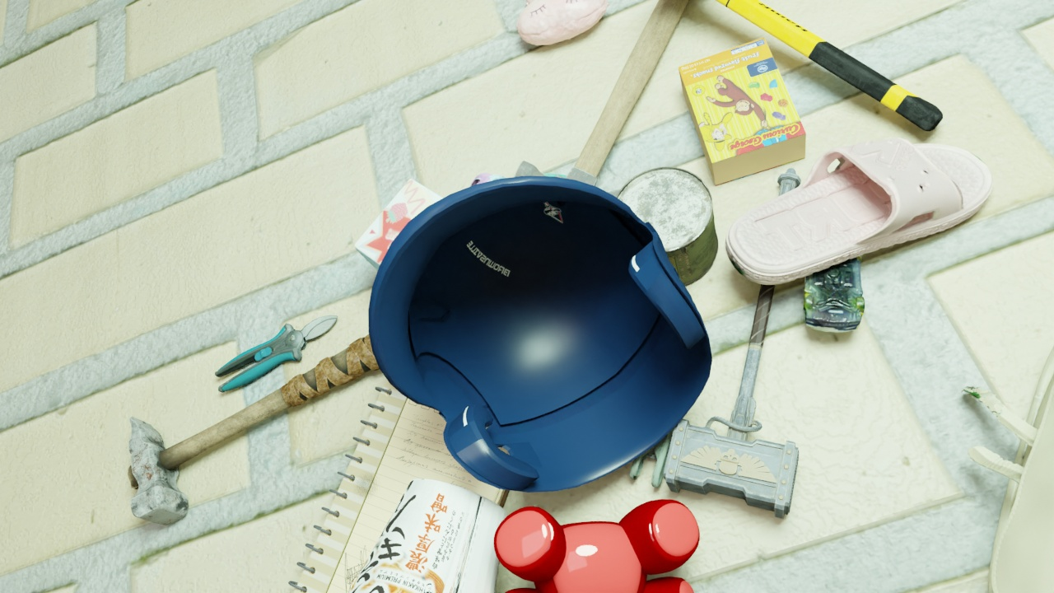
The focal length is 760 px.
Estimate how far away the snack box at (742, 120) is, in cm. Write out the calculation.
Edges: (725, 50), (764, 171)
Actual size across the line of sight ≈ 12.6 cm
Apparent size = sqrt((764 - 725)^2 + (171 - 50)^2) = 127 px
Distance from the camera = focal length * actual size / apparent size = 760 * 12.6 / 127 = 75.4 cm
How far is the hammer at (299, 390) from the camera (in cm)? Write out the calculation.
Edges: (130, 455), (379, 366)
Actual size across the line of sight ≈ 27.3 cm
Apparent size = sqrt((379 - 130)^2 + (455 - 366)^2) = 264 px
Distance from the camera = focal length * actual size / apparent size = 760 * 27.3 / 264 = 78.6 cm
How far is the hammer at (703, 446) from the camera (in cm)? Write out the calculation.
Edges: (764, 285), (731, 496)
Actual size across the line of sight ≈ 18.7 cm
Apparent size = sqrt((764 - 731)^2 + (496 - 285)^2) = 214 px
Distance from the camera = focal length * actual size / apparent size = 760 * 18.7 / 214 = 66.4 cm
